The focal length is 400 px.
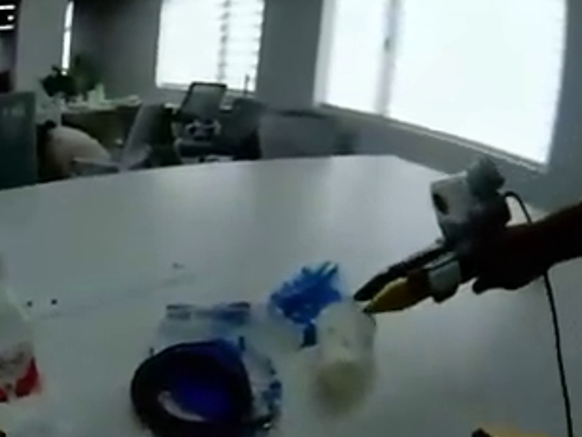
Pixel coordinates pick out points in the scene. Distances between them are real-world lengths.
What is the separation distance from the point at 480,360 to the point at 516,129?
211.5 cm

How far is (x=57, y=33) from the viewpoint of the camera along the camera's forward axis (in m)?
4.529

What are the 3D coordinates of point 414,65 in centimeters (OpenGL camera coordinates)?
(85.2, 104.6, -249.6)

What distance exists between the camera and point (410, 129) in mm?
2552

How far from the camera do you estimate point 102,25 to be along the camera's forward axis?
521.8 cm

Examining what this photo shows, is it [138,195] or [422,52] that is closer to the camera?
[138,195]

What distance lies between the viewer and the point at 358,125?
2.826 metres

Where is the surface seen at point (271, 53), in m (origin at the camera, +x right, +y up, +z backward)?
(-0.159, 1.451, -3.311)

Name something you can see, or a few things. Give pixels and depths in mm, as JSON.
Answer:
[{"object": "small white packet", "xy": [344, 345], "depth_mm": 391}, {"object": "red label", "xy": [23, 383], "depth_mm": 229}, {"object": "blue tissue pack", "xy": [307, 292], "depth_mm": 514}, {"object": "white table", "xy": [127, 241], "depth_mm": 631}]

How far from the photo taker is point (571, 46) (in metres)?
1.698

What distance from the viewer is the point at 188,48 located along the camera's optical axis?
4.137 meters

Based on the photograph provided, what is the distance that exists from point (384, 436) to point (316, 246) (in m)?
0.390

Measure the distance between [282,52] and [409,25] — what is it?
1166 mm

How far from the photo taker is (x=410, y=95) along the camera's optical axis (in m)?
2.560

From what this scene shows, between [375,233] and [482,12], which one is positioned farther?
[482,12]

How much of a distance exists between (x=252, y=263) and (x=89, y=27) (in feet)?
20.876

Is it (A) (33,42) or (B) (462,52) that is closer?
(B) (462,52)

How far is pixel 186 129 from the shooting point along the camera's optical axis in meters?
2.910
